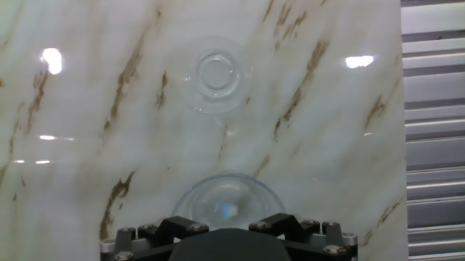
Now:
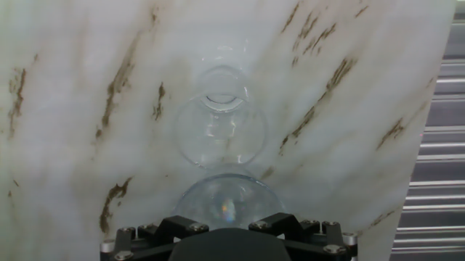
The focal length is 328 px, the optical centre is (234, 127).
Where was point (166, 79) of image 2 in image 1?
[169, 68]
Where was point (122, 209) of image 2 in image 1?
[123, 213]
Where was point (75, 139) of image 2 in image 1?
[85, 132]
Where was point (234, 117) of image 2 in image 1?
[229, 102]
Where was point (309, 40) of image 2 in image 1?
[286, 27]
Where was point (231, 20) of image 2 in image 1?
[221, 14]
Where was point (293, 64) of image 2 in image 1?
[276, 49]
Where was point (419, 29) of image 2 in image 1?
[376, 12]
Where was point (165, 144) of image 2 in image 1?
[167, 133]
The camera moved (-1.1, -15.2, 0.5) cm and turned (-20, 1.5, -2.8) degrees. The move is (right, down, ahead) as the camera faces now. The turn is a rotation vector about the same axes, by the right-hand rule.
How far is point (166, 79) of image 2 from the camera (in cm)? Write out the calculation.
In image 1: (169, 68)
Lens distortion: small
Corrected for the turn = (169, 68) rotated by (20, -1.5, 2.8) degrees = (157, -69)
Parallax in y = -69 - 79 = -148 px
Pixels from centre = -69 - 127 = -196 px
Depth = (focal length * move down - pixels from centre * move ahead) / parallax = (328 * (-15.2) - (-196) * 0.5) / (-148) = (-4985.6 - (-98)) / (-148) = -4887.6 / (-148) = 33.0 cm
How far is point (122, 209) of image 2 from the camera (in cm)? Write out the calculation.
In image 1: (123, 213)
Lens distortion: small
Corrected for the turn = (123, 213) rotated by (20, -1.5, 2.8) degrees = (115, 91)
Parallax in y = 91 - 209 = -118 px
Pixels from centre = 91 - 127 = -36 px
Depth = (focal length * move down - pixels from centre * move ahead) / parallax = (328 * (-15.2) - (-36) * 0.5) / (-118) = (-4985.6 - (-18)) / (-118) = -4967.6 / (-118) = 42.1 cm
